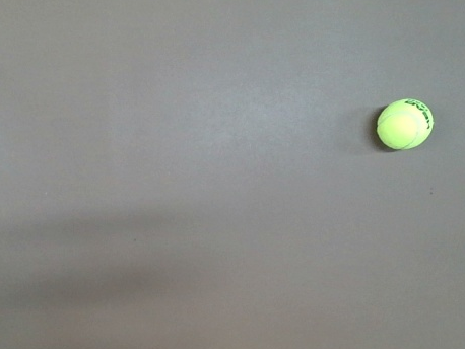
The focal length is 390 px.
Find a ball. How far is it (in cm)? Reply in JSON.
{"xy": [405, 123], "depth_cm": 51.6}
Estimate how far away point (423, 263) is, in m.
0.60
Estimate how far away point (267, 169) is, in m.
0.59
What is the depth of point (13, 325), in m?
0.65
